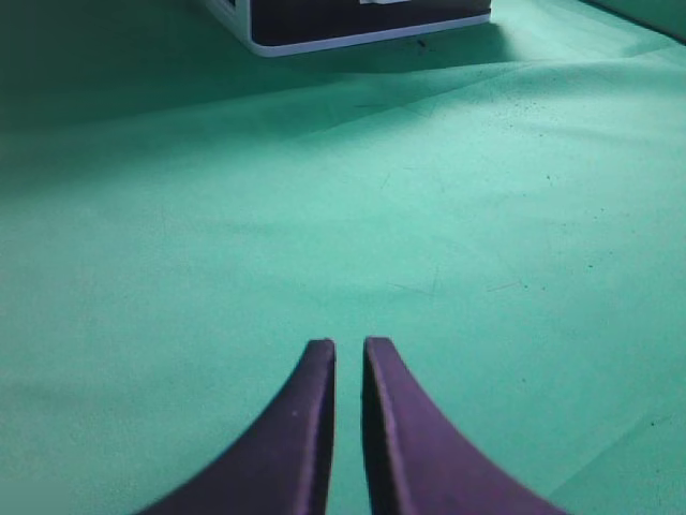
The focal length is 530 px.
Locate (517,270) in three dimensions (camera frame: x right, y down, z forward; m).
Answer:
(0.122, 0.022, 0.369)

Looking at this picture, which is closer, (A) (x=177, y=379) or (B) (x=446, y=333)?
(A) (x=177, y=379)

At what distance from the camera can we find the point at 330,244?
1.199ft

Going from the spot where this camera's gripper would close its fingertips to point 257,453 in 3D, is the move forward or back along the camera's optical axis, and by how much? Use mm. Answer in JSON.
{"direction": "back", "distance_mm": 46}

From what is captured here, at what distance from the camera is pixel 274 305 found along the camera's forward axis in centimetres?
32.2

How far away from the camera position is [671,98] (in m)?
0.598

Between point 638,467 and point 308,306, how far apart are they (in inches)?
7.78

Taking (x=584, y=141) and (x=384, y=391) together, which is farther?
(x=584, y=141)

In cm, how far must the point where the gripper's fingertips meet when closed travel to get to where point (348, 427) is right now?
16.4

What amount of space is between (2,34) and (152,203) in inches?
11.69

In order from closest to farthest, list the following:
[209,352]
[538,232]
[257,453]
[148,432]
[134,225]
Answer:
[257,453]
[148,432]
[209,352]
[134,225]
[538,232]

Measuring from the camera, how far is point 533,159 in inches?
18.68

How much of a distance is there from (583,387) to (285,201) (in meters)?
0.231

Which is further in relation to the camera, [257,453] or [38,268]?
[38,268]

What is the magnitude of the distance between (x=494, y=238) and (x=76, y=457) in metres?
0.295

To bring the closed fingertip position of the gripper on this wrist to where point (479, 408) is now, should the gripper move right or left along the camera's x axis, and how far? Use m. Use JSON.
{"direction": "right", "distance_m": 0.072}

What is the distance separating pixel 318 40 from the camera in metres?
0.584

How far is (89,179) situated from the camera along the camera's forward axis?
38.1 cm

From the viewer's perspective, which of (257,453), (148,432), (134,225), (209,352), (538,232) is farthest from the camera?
(538,232)

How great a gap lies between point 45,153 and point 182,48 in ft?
0.673

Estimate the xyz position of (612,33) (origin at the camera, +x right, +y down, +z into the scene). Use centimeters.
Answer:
(36.3, -27.8, 71.7)

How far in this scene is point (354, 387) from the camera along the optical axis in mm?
288

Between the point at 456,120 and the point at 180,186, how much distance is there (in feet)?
0.877

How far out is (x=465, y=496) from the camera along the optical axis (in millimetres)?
63

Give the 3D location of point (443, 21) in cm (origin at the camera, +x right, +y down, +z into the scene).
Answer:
(12.4, -26.9, 65.6)

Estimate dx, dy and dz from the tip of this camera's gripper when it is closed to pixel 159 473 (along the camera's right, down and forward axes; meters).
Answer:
(-0.087, 0.076, 0.125)

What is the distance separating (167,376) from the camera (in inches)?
11.03
